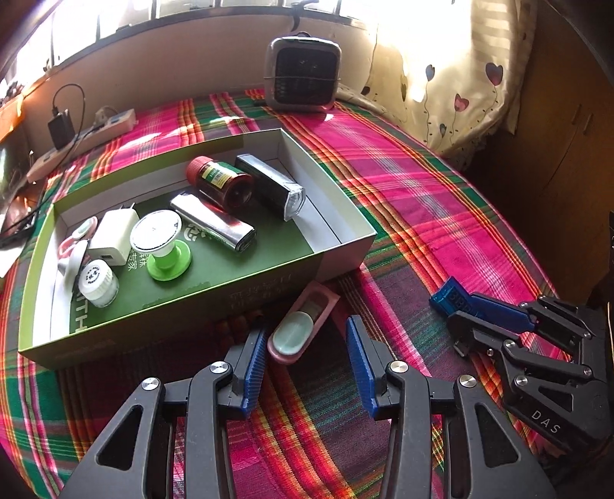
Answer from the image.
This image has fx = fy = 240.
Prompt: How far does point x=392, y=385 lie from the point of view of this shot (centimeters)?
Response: 7.2 cm

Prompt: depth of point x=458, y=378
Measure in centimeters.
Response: 6.5 cm

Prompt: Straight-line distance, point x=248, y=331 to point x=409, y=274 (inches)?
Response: 4.6 in

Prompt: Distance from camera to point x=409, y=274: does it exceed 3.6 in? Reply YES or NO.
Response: YES

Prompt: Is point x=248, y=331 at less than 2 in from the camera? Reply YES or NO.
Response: NO

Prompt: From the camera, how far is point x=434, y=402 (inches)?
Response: 2.4 in

